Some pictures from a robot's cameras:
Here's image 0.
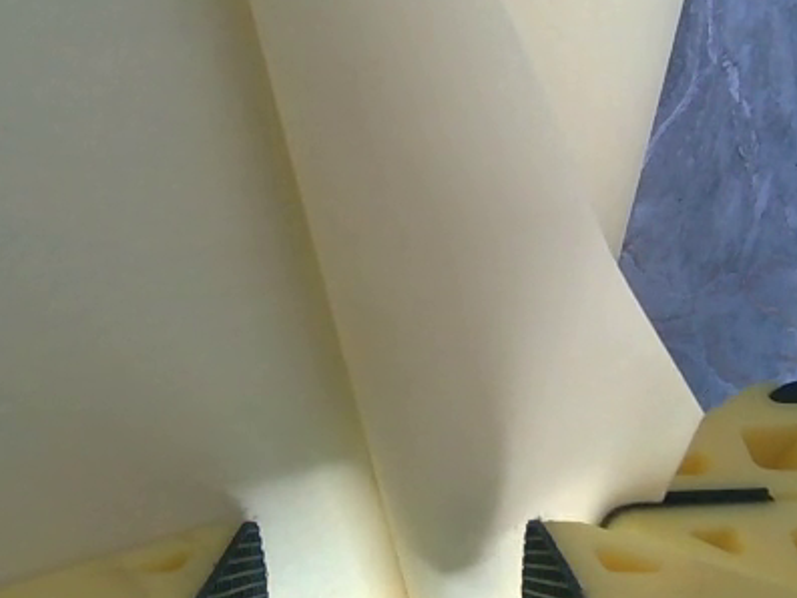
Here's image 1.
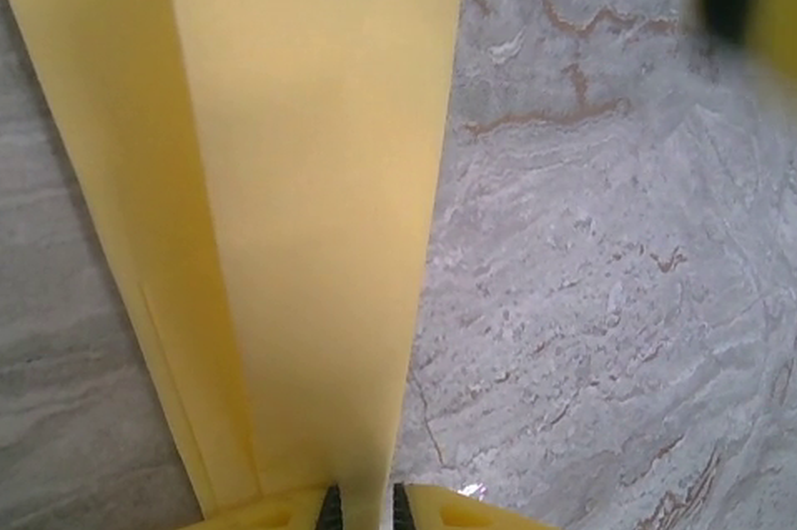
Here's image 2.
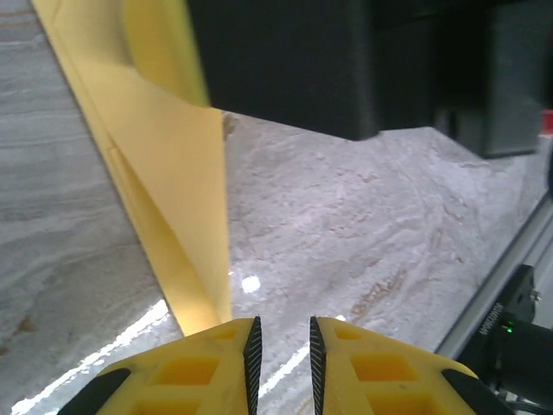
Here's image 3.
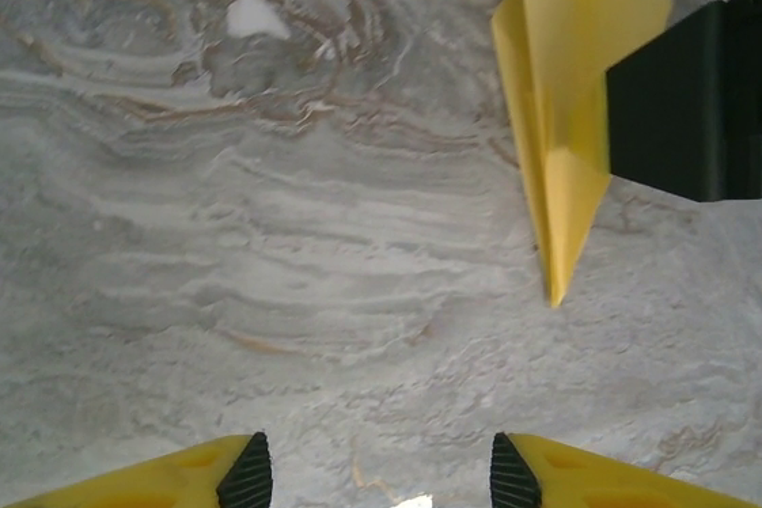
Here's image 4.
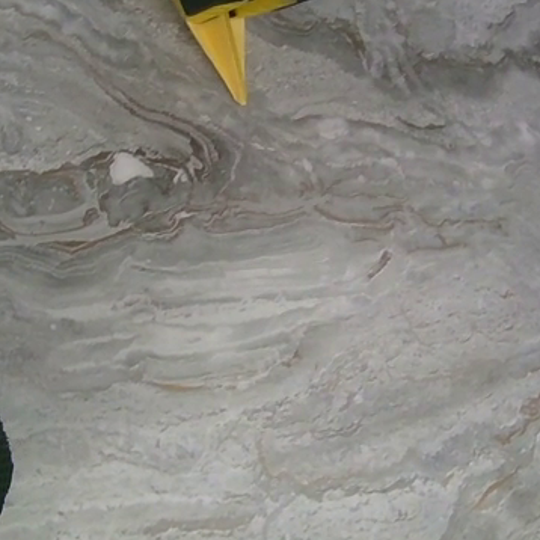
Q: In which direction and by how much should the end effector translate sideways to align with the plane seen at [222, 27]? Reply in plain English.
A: I'd say 4.0 centimetres left.
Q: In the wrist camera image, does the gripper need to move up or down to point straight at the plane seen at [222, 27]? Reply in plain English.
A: It's up.
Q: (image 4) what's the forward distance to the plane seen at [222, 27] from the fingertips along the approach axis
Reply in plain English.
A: 29.3 centimetres along the approach axis.
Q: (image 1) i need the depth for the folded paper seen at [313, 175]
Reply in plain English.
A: 7.8 centimetres.
